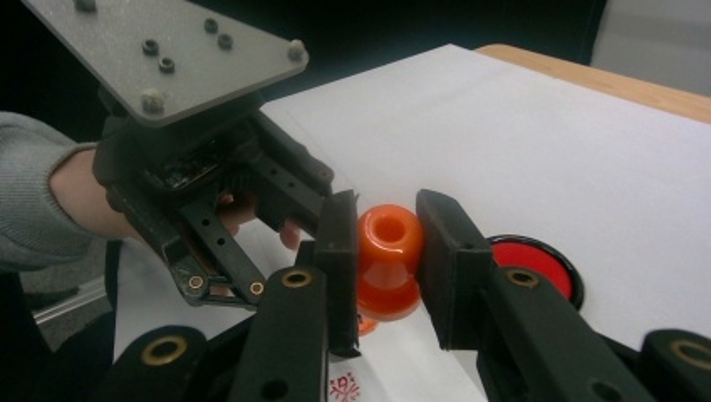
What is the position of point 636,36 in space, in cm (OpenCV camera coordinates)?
(107.9, -63.1, 138.6)

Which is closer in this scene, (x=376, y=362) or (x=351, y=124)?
(x=376, y=362)

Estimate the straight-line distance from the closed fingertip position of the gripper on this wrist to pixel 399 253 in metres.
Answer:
0.025

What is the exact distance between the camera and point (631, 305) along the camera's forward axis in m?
0.202

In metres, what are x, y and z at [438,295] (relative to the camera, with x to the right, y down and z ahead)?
(0.018, 0.021, 0.079)

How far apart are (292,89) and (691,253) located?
0.479m

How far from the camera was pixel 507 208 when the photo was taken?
0.907 feet

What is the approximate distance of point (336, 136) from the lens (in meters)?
0.401

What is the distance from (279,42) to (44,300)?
4.775 ft

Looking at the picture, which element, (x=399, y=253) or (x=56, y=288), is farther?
(x=56, y=288)

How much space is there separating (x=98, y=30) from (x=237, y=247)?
0.082 meters

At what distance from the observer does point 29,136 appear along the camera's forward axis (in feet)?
0.675

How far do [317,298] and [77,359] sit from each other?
35.4 centimetres

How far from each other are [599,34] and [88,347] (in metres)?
1.893

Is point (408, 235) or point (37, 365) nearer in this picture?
point (408, 235)

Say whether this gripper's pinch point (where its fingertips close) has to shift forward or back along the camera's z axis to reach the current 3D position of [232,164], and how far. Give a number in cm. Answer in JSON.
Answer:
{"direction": "forward", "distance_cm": 4.4}

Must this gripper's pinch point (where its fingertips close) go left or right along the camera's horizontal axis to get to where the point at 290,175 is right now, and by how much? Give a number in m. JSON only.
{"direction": "left", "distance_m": 0.038}

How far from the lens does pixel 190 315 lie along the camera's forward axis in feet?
0.789

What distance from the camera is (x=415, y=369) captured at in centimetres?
19.2

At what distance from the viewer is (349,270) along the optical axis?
0.239 ft

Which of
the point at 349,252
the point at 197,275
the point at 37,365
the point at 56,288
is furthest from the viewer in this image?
the point at 56,288

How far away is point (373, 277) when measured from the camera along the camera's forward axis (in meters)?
0.094

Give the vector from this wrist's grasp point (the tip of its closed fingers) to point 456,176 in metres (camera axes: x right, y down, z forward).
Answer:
(0.080, -0.027, 0.203)

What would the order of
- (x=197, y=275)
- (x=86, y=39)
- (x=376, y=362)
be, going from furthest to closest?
(x=376, y=362) → (x=197, y=275) → (x=86, y=39)

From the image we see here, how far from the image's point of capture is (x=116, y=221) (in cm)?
19.2

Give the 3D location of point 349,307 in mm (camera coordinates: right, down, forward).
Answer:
(-1, 22, 74)

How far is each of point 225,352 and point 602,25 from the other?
74.34 inches
